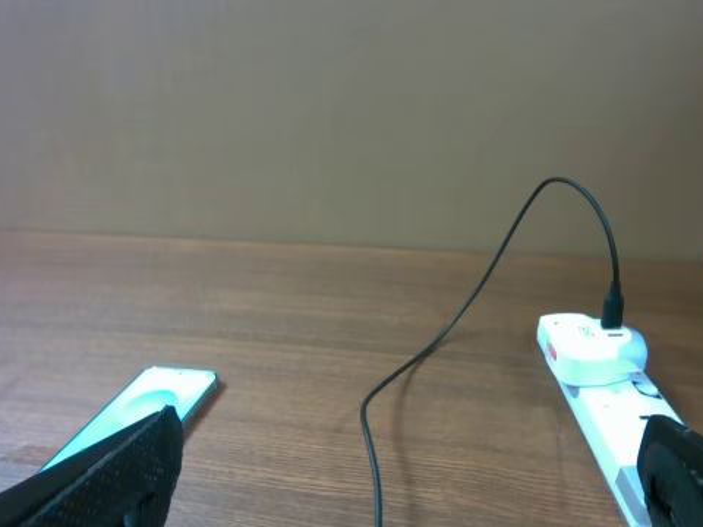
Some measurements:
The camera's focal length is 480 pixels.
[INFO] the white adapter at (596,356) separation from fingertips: 28.7 cm.
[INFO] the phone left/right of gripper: Left.
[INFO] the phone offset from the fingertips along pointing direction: 22.7 cm.
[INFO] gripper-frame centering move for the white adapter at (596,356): 13.4 cm to the right; 13.5 cm down.
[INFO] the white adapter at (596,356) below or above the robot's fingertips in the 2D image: Above.
